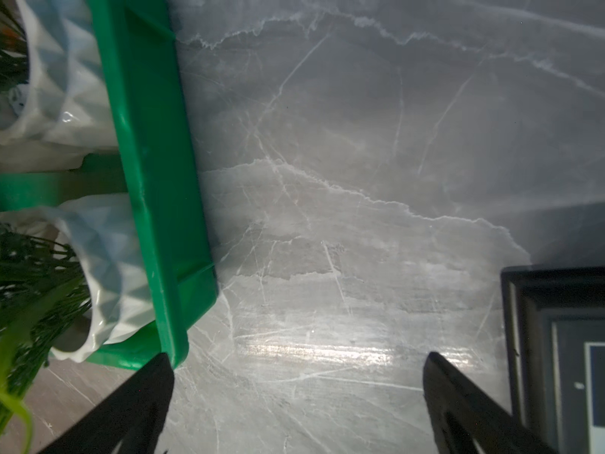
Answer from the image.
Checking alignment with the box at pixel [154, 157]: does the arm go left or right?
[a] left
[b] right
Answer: [a] left
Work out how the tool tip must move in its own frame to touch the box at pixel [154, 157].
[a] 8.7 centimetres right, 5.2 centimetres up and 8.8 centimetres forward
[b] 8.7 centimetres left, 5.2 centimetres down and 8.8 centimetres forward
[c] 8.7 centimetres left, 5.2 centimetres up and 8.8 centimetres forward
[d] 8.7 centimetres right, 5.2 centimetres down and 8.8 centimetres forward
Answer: [c] 8.7 centimetres left, 5.2 centimetres up and 8.8 centimetres forward
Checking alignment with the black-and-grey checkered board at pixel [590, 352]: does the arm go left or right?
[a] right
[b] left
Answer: [a] right
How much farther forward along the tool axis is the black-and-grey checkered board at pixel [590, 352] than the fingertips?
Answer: 0.8 centimetres
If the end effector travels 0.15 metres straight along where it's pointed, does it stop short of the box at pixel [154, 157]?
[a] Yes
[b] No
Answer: [b] No
